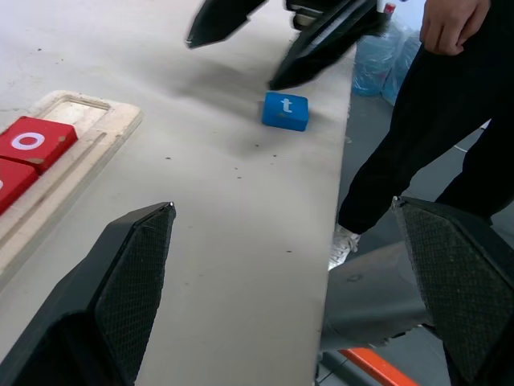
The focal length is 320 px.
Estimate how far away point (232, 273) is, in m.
0.136
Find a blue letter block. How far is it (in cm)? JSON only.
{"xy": [286, 112], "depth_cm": 21.3}
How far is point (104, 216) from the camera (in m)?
0.146
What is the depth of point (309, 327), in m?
0.126
